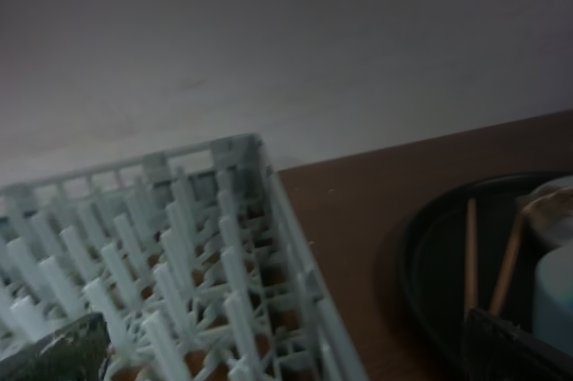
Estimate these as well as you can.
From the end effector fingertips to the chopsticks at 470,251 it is 332 millimeters.
